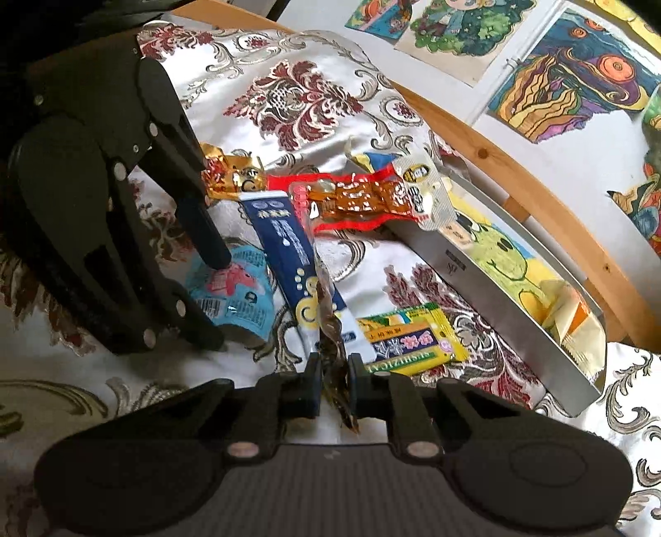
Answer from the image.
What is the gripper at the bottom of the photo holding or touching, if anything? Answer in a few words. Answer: A thin, shiny brown wrapper
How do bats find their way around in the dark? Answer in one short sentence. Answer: Many bats use echolocation, making calls and listening for the echoes.
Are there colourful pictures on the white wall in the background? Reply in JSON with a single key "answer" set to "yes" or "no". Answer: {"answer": "yes"}
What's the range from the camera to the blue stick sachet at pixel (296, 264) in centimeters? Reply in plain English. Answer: Its depth is about 21.4cm.
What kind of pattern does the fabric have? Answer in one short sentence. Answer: The fabric has an ornate floral pattern with dark red flowers and grey-brown scrolls.
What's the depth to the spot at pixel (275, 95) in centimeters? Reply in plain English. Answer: Depth: 33.1cm.
